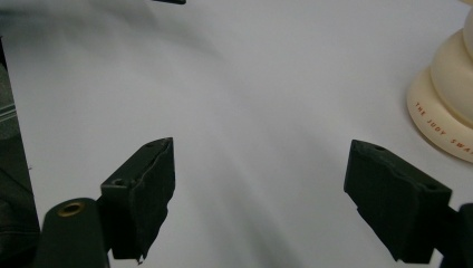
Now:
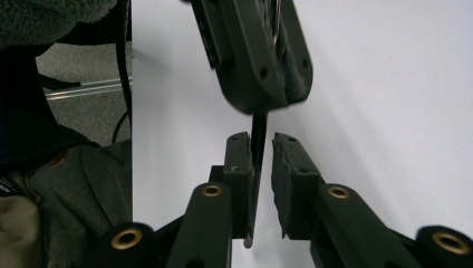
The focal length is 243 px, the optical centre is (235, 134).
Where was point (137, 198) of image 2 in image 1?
[27, 140]
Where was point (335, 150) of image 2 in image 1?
[188, 64]
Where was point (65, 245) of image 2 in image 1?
out of view
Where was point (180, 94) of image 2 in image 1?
[54, 58]
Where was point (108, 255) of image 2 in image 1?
on the gripper
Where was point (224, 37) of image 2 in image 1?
moved
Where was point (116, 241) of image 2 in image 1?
on the gripper
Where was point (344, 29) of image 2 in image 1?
out of view
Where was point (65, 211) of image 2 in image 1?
out of view
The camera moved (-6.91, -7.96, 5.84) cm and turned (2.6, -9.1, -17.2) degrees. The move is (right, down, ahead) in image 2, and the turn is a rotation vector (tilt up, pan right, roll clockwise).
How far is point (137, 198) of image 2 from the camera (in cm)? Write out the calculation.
In image 1: (27, 140)
Lens distortion: small
With the camera's turn undone = (27, 140) rotated by (-2.6, 9.1, 17.2) degrees = (91, 100)
Parallax in y = 100 - 198 = -98 px
Pixels from centre = 100 - 134 = -34 px
Depth = (focal length · move down - pixels from centre · move ahead) / parallax = (243 · (-7.96) - (-34) · 5.84) / (-98) = (-1934.28 - (-198.56)) / (-98) = -1735.72 / (-98) = 17.7 cm
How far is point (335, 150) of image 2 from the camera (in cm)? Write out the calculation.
In image 1: (188, 64)
Lens distortion: small
With the camera's turn undone = (188, 64) rotated by (-2.6, 9.1, 17.2) degrees = (247, 72)
Parallax in x = 247 - 335 = -88 px
Pixels from centre = 247 - 235 = 12 px
Depth = (focal length · move right - pixels from centre · move ahead) / parallax = (243 · (-6.91) - 12 · 5.84) / (-88) = (-1679.13 - 70.08) / (-88) = -1749.21 / (-88) = 19.9 cm
